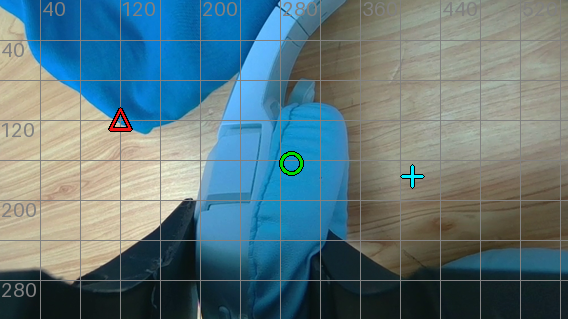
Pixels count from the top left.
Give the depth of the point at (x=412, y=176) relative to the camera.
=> 0.176 meters
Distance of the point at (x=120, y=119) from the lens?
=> 0.165 meters
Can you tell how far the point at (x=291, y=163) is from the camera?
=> 0.113 meters
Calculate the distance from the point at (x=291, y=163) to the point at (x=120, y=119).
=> 0.096 meters
